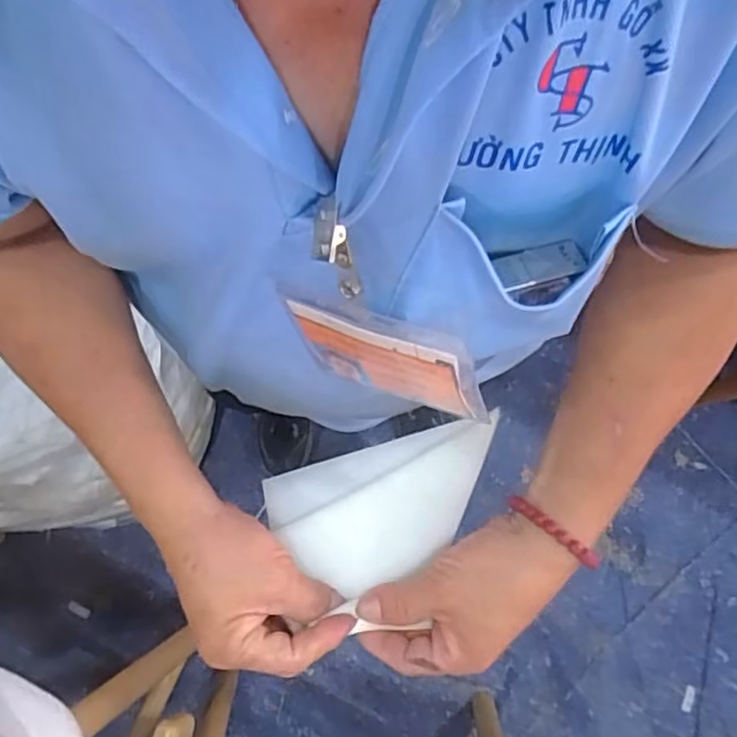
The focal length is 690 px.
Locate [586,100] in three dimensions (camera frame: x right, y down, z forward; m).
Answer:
(0.072, -0.089, 0.228)

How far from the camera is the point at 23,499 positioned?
0.93 metres

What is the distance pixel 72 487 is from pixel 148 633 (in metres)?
0.51

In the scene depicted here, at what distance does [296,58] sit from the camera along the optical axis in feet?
0.72

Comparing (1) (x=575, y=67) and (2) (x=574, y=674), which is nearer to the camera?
(1) (x=575, y=67)

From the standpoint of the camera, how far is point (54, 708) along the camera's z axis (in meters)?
0.70

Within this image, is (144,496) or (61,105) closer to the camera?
(61,105)

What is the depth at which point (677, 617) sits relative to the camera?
129.8 cm

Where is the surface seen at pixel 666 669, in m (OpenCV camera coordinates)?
(0.558, 0.564, 1.286)

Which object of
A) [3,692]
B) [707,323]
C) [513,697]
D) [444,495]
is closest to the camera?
[707,323]

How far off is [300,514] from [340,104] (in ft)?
0.90

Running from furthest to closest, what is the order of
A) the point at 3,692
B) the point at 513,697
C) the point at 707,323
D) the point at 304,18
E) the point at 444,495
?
the point at 513,697 > the point at 3,692 > the point at 444,495 > the point at 707,323 > the point at 304,18

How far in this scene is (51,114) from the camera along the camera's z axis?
0.751 ft

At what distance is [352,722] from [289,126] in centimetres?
128.6

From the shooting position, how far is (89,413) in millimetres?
389

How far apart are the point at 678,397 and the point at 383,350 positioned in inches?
7.32

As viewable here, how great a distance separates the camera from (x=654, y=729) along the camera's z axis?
4.171 feet

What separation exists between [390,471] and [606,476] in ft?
0.43

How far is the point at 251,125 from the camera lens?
8.64 inches

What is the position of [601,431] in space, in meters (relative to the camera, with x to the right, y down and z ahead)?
(0.131, 0.035, 0.386)

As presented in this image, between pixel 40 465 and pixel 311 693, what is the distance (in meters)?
0.70

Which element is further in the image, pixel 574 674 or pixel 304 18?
pixel 574 674

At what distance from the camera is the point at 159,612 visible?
136.7cm
